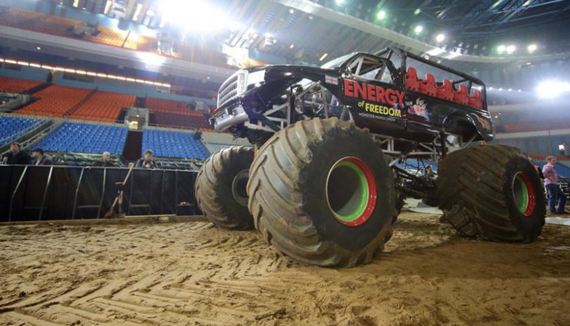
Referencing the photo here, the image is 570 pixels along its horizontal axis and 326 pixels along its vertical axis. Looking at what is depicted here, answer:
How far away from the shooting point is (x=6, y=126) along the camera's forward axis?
13343mm

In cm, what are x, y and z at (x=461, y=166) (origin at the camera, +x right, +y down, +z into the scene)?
(226, 3, 362)

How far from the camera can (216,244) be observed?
3300 mm

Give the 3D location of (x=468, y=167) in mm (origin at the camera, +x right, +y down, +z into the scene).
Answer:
(2328, 46, 3587)

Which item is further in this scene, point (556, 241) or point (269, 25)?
point (269, 25)

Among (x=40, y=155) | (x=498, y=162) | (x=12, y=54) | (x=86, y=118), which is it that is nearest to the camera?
(x=498, y=162)

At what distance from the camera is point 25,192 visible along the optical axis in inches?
194

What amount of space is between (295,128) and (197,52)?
2657 cm

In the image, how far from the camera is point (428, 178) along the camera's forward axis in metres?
4.32

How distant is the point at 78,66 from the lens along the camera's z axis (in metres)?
24.2

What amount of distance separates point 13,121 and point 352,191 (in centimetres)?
2005

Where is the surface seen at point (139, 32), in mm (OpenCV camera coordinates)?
(-14149, -12652, 24363)

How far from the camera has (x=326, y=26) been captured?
22984mm

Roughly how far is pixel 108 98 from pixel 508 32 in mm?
39469

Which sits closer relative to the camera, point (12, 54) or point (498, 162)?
point (498, 162)

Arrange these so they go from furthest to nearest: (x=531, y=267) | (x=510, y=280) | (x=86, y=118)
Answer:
(x=86, y=118) → (x=531, y=267) → (x=510, y=280)

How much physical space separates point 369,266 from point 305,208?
0.88m

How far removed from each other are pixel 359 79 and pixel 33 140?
660 inches

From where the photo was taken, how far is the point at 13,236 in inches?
137

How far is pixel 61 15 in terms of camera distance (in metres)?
21.9

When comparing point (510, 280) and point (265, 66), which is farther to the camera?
point (265, 66)

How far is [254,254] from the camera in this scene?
284 centimetres

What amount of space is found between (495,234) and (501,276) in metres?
1.58
